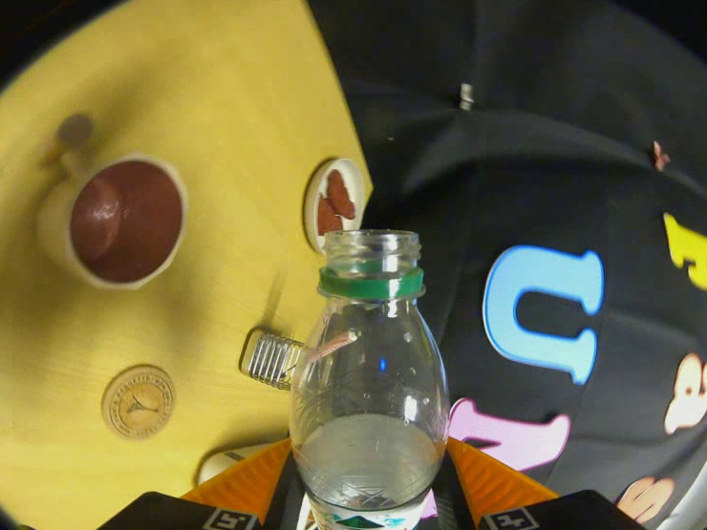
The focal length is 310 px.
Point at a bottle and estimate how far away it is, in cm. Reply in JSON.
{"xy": [370, 407], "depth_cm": 9.2}
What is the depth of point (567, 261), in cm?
64.9
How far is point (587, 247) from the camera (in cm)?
65.0
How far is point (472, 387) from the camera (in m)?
0.610
